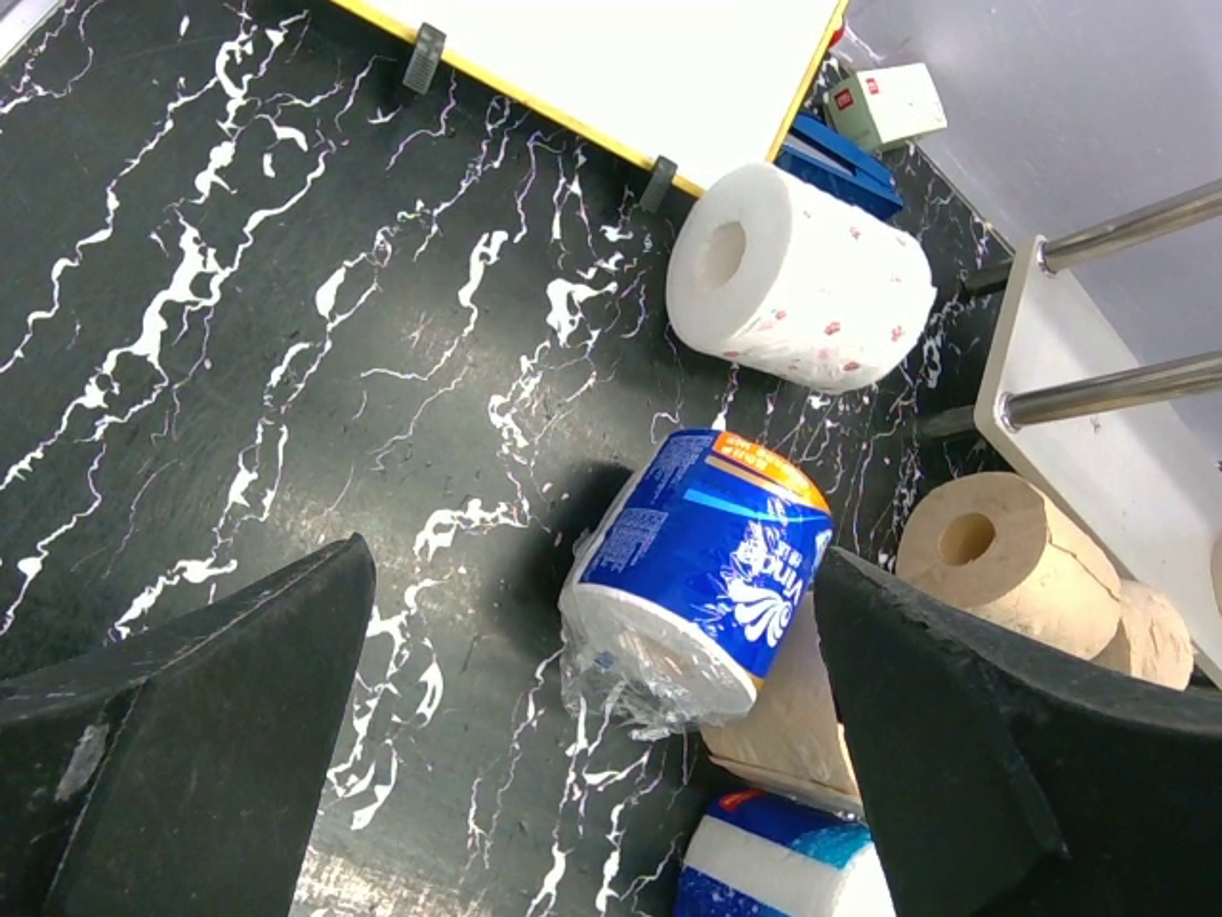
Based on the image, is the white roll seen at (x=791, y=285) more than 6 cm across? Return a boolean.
true

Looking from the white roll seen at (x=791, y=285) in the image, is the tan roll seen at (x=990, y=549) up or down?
down

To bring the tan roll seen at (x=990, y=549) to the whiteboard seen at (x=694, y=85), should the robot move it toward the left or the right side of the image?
left

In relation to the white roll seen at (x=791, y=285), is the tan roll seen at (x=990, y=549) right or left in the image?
right

